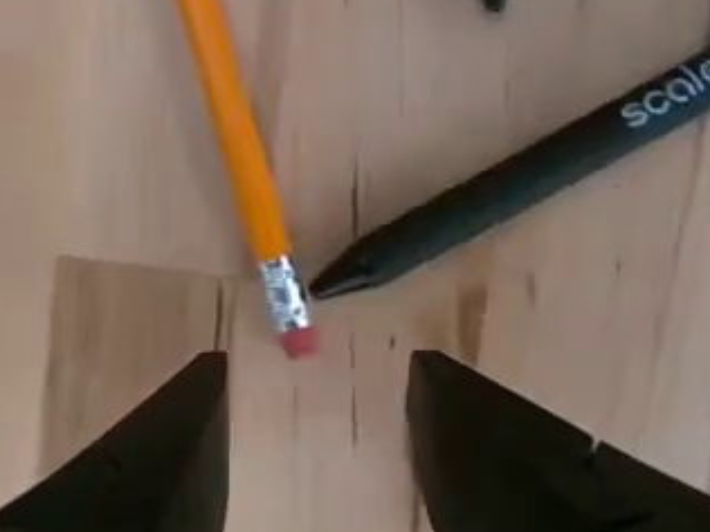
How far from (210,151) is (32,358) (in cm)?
5.8

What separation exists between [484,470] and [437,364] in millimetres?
23

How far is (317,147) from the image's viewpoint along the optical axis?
14.1 cm

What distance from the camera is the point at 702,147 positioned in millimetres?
138

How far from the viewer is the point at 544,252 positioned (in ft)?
0.46

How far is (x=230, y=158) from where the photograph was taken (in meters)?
0.14

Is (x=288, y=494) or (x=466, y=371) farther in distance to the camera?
(x=288, y=494)

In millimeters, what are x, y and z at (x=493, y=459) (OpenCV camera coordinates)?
(14, 20, 79)

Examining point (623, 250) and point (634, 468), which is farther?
point (623, 250)

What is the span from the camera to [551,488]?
69mm

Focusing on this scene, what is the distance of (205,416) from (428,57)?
0.09m

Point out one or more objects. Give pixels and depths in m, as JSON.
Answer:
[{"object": "orange pencil", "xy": [212, 61], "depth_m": 0.137}]

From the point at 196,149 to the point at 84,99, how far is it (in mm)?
26

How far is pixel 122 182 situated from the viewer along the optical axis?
5.63 inches

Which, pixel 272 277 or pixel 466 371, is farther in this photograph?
pixel 272 277

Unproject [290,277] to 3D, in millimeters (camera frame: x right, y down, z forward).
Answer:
(-13, 2, 139)

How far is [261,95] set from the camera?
0.14m

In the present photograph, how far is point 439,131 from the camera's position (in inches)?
5.50
